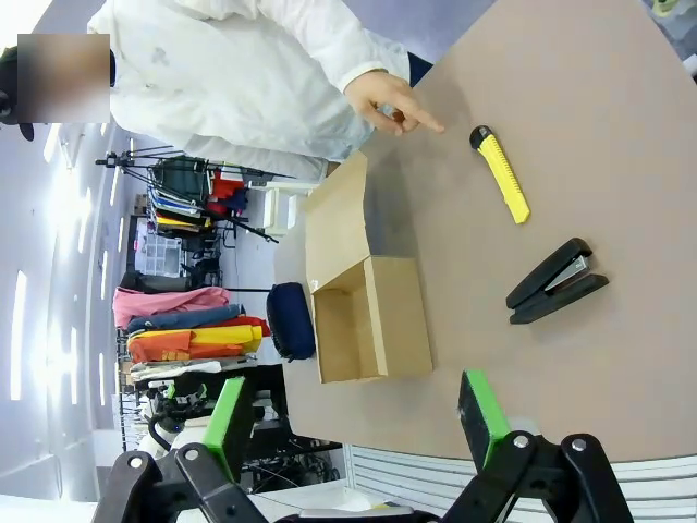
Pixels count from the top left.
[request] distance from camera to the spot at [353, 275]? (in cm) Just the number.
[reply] 68.3
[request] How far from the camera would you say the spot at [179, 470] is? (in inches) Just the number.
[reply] 3.4
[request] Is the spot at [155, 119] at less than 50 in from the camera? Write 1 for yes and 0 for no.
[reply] 1
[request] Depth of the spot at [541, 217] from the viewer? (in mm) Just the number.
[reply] 414
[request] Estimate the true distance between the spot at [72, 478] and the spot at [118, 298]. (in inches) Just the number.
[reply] 132.5
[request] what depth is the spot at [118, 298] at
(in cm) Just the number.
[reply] 201.5
